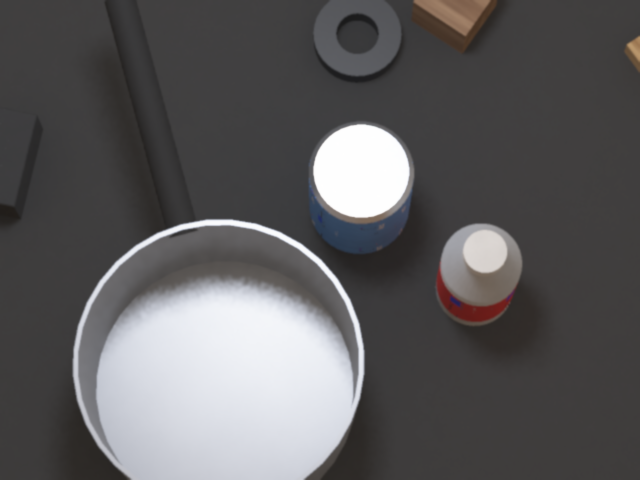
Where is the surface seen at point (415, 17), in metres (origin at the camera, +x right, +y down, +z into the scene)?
(0.072, -0.167, 1.865)

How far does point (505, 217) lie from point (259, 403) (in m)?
0.230

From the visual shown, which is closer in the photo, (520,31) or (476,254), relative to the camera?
(476,254)

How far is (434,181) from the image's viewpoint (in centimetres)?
185.3

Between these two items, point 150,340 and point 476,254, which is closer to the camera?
point 476,254

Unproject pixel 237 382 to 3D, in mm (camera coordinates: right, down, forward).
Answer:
(-60, 104, 1817)

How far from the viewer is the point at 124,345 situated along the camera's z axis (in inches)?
71.75

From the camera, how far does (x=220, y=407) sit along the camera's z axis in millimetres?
1813

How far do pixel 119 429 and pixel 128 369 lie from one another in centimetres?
4.5

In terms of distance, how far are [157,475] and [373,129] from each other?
0.979 ft

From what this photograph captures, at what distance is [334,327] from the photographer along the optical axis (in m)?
1.825

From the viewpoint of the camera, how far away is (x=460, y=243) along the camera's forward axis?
1.734m

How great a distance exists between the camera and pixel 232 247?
1.793 m

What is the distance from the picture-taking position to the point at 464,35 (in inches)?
72.01

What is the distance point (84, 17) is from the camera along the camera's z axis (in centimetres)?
188.0

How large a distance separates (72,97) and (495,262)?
36.7cm
